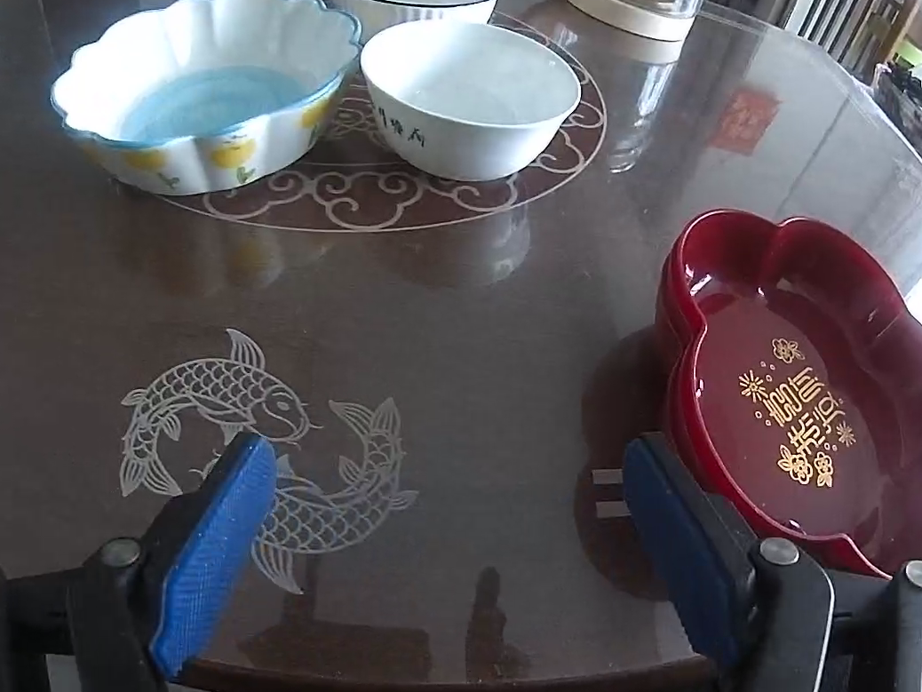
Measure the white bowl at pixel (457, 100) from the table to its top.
5.7 centimetres.
